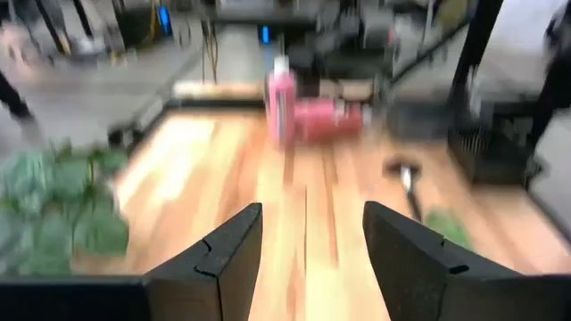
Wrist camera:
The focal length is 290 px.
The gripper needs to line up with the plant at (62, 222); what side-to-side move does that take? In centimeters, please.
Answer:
Something like 28.0cm to the left.
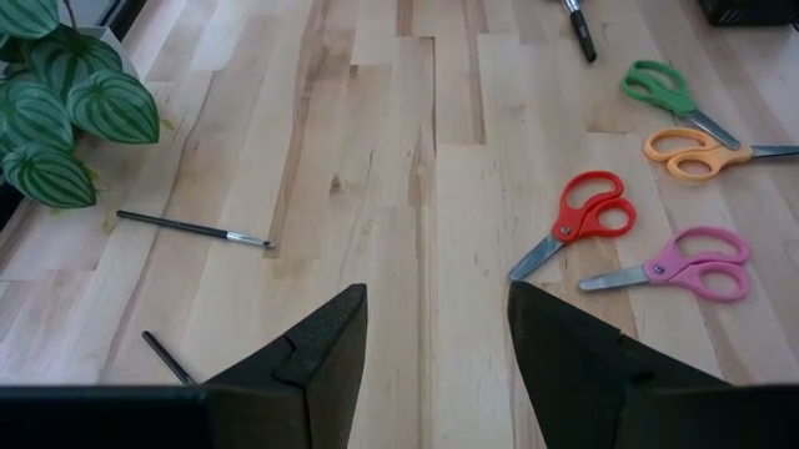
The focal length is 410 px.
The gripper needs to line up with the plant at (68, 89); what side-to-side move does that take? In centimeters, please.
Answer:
Something like 26.8cm to the left.
